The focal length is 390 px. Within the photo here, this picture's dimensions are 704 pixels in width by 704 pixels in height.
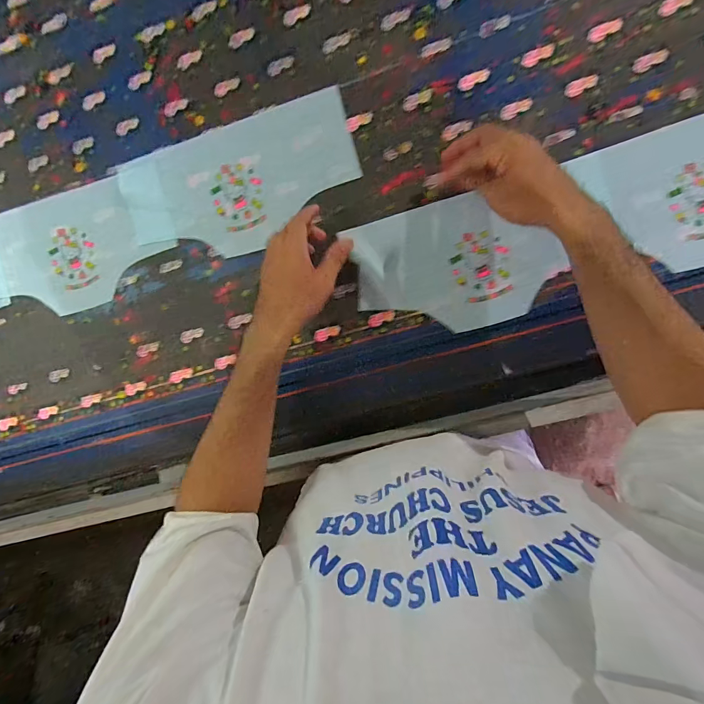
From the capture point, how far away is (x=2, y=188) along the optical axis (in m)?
0.547

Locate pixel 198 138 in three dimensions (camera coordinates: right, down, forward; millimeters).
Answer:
(-211, -294, 508)

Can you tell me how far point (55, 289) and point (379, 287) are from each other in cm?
48.0

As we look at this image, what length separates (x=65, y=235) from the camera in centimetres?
53.8

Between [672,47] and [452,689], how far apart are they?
67.3 centimetres

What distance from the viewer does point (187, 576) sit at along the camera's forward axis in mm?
311

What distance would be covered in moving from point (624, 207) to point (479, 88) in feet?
0.755

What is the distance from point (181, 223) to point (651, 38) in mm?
624

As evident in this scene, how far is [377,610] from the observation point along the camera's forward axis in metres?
0.243

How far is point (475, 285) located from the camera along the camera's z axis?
50.5cm

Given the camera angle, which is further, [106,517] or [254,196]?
[106,517]

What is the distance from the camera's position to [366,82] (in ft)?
1.583

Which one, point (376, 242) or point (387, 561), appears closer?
point (387, 561)

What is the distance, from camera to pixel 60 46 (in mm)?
510

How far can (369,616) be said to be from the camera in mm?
240

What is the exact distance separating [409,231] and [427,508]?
0.330m

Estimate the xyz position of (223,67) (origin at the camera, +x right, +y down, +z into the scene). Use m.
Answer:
(-0.174, -0.387, 0.500)

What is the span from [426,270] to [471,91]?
22.7 centimetres

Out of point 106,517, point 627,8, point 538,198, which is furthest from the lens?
point 106,517

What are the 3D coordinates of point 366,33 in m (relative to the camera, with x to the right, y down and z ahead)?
(0.018, -0.407, 0.477)

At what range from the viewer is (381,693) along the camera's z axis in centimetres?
19.7

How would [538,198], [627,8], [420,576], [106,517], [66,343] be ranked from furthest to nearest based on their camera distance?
[106,517] → [66,343] → [627,8] → [538,198] → [420,576]

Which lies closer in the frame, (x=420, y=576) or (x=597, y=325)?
(x=420, y=576)
